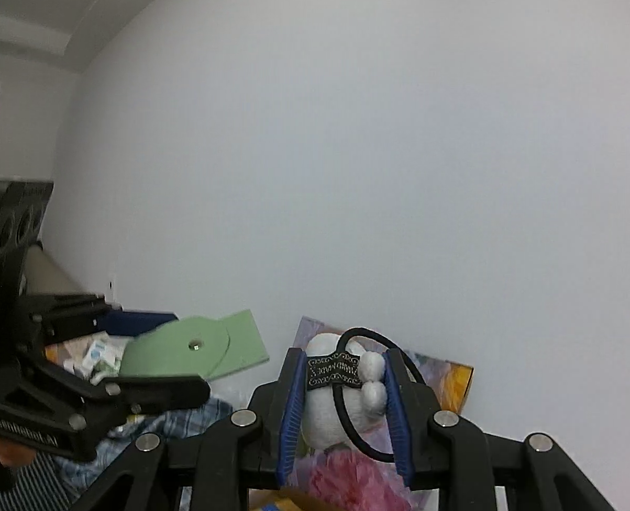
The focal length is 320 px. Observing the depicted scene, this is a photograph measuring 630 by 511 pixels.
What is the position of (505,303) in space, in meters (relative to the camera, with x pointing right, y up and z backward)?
(0.262, -0.064, -0.385)

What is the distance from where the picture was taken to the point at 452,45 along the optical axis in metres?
0.438

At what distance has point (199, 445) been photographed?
66mm

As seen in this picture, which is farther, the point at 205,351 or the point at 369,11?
the point at 369,11

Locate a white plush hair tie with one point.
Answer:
[340, 406]

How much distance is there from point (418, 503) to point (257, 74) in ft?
2.951

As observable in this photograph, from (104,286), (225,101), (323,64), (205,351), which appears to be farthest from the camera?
(104,286)

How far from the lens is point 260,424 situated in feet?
0.245

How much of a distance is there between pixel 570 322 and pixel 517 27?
1.633 ft

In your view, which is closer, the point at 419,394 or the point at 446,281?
the point at 419,394

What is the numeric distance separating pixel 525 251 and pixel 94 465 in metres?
0.734

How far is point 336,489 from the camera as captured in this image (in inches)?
16.30

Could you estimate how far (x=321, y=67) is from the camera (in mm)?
579

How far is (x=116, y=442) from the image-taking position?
0.409 m

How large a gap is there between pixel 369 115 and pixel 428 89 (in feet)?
0.368

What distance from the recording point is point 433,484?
0.061 meters

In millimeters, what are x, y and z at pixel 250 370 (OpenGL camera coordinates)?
(-134, -231, -614)

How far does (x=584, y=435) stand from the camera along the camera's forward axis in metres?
0.289
